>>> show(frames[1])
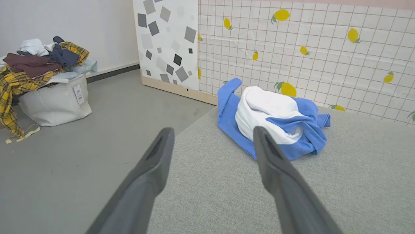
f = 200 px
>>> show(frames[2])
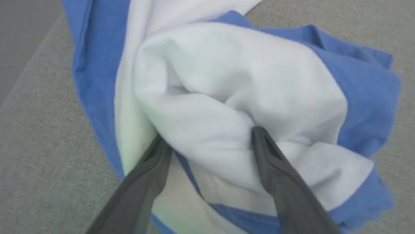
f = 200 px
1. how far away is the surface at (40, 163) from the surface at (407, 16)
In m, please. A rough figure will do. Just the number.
0.43
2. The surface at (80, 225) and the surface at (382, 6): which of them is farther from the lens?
surface at (382, 6)
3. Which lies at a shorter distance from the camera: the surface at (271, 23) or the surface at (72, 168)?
surface at (72, 168)
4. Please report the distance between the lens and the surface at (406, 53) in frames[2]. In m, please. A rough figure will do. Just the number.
0.22
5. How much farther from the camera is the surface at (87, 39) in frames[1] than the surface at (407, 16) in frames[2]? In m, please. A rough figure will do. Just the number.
1.30
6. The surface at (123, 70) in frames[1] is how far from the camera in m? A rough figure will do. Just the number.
1.92
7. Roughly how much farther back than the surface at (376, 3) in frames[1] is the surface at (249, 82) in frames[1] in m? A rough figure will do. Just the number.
0.41
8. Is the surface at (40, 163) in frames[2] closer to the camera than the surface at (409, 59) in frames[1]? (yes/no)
Yes.
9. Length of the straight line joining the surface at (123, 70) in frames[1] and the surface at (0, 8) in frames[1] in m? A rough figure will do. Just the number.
0.94
